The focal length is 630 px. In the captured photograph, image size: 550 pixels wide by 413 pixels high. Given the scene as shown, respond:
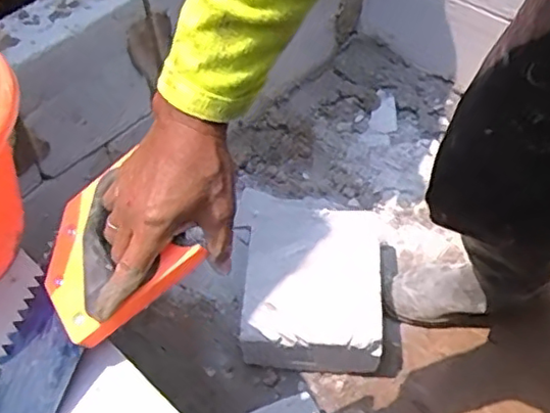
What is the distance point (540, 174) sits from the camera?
571 mm

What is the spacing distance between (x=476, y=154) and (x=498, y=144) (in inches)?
1.12

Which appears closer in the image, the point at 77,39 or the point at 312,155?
the point at 77,39

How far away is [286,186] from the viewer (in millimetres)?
1226

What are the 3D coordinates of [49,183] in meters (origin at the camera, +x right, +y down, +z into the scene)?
(-0.333, -0.034, 0.898)

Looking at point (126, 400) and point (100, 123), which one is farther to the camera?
point (100, 123)

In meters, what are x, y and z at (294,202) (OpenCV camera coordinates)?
(0.034, -0.007, 1.188)

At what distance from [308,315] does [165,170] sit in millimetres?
530

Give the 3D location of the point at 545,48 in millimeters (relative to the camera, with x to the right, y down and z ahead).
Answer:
(206, -122, 507)

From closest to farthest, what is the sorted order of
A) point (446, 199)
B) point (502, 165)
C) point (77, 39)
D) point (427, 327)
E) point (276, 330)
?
point (502, 165)
point (446, 199)
point (77, 39)
point (276, 330)
point (427, 327)

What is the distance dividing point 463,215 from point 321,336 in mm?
344

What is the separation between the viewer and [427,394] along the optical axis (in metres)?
0.96

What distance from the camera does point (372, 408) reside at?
94.8 centimetres

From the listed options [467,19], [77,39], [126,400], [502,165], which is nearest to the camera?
[126,400]

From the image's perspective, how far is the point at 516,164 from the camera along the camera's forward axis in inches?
22.50

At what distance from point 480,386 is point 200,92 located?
2.399ft

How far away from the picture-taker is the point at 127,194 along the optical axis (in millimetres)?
459

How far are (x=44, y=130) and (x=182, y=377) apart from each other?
431 millimetres

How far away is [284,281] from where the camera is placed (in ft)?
3.18

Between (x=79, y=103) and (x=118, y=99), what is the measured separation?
72 mm

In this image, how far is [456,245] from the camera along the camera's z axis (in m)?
1.11

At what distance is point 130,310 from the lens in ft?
1.54

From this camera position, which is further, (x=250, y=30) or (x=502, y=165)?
(x=502, y=165)
